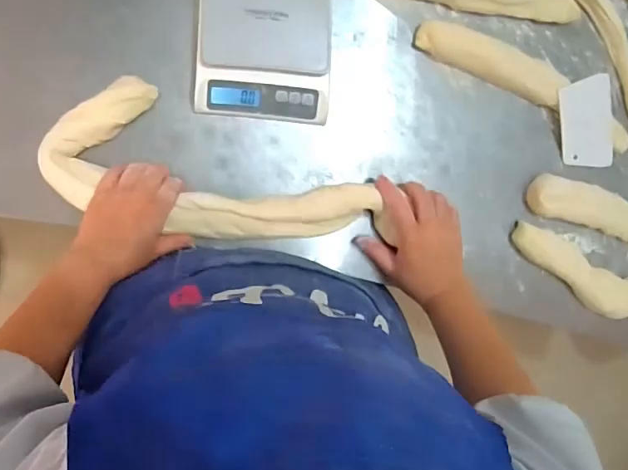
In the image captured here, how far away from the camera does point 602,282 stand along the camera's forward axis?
69.1 cm

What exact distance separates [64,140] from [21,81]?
0.10 metres

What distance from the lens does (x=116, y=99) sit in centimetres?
52.0

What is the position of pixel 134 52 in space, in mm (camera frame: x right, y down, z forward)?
(-189, -215, 538)

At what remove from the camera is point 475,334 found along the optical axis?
0.53 metres

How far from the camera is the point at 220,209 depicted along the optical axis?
0.56 meters

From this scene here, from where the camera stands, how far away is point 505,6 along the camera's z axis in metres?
0.60

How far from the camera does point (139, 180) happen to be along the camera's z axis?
0.51 meters

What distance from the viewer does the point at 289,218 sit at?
57.0cm

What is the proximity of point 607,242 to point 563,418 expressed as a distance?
0.43 m

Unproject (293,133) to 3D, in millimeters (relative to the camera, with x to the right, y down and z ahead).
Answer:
(-20, -116, 587)

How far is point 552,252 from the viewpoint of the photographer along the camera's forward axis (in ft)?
2.18

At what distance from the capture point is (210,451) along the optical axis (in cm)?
18.7

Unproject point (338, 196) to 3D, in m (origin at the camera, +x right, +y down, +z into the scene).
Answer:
(0.028, -0.043, 0.580)
